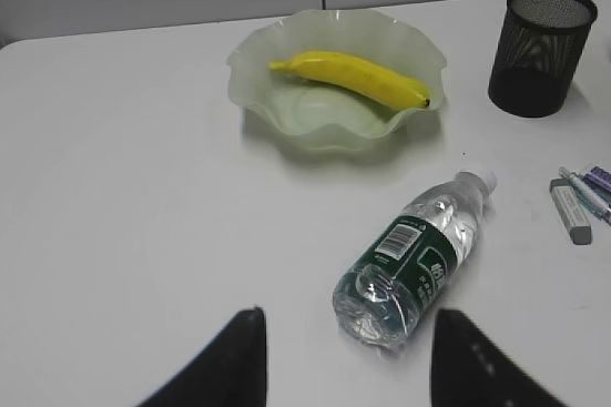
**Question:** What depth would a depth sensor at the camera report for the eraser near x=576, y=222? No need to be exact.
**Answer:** around 18 inches

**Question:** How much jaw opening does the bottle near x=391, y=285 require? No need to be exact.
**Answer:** around 2 inches

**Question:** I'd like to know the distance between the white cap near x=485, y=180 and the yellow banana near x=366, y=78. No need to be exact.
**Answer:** around 7 inches

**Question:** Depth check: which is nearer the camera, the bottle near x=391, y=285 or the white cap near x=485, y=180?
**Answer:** the bottle

